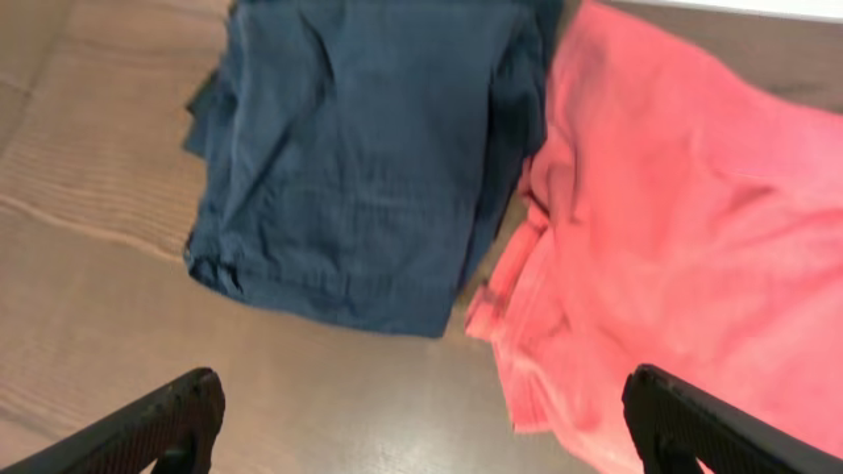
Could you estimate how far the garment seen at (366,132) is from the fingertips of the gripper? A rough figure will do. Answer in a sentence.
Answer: The fingertips are 26 cm from the garment seen at (366,132).
